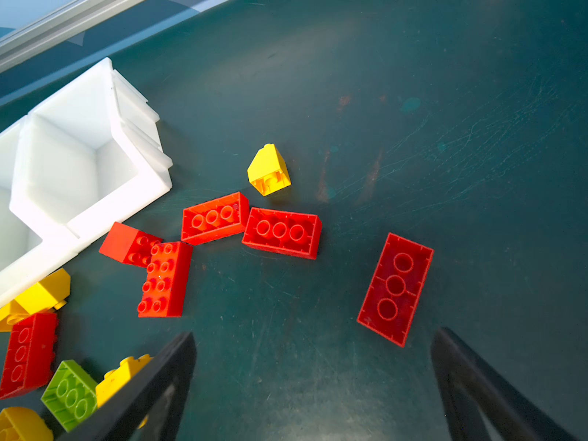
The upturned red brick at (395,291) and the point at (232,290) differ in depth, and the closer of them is the upturned red brick at (395,291).
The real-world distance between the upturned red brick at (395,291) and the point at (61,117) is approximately 43.4 cm.
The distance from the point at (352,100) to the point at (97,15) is 43.3 cm.
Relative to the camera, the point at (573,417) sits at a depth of 14.2 cm.
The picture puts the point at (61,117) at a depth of 32.3 cm.
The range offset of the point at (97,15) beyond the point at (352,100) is 12.0 cm.
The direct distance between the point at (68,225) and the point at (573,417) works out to 42.7 cm.
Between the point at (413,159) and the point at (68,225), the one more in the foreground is the point at (413,159).
